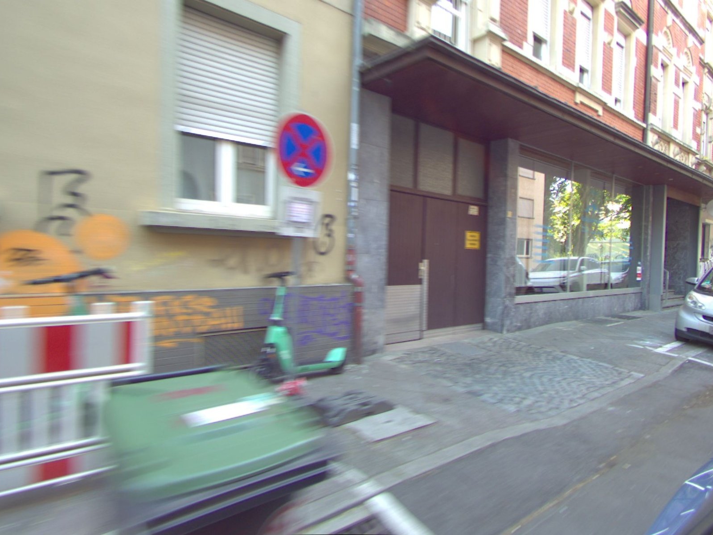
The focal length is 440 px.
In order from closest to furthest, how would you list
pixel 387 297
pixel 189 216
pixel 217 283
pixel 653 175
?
pixel 189 216 → pixel 217 283 → pixel 387 297 → pixel 653 175

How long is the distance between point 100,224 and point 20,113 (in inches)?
39.2

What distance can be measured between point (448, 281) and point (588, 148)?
13.2 ft

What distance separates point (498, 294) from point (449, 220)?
1698 mm

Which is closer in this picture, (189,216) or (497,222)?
(189,216)

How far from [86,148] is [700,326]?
30.7 feet

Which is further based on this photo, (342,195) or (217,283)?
(342,195)

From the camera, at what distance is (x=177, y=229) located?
4.25 meters

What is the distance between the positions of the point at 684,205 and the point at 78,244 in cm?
1739

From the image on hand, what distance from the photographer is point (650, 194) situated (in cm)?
1236

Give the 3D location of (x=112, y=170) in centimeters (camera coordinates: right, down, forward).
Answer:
(-218, -83, 387)

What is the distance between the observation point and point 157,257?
4.18 meters

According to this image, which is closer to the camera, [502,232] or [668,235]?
[502,232]

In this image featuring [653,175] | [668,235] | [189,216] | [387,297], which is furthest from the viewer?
[668,235]

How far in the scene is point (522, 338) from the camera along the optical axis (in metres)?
7.67

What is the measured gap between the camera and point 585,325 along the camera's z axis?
9.00 metres

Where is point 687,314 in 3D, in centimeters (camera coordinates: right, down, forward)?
(582, 79, 796)

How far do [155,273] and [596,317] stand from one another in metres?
9.42

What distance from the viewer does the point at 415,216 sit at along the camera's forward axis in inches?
272

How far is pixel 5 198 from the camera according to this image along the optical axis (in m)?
3.40

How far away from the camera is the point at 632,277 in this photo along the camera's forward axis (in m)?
12.8

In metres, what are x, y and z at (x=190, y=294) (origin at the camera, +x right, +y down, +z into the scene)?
(-1.60, 0.25, 4.23)

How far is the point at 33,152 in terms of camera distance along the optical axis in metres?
3.49
